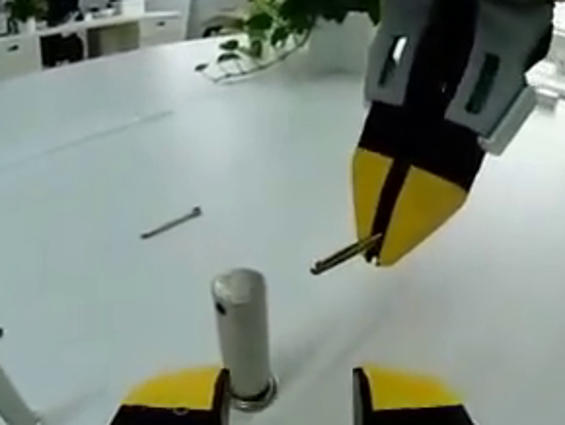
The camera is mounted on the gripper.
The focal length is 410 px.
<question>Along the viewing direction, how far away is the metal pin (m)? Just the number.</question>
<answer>0.144</answer>
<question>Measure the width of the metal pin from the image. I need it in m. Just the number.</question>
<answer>0.019</answer>
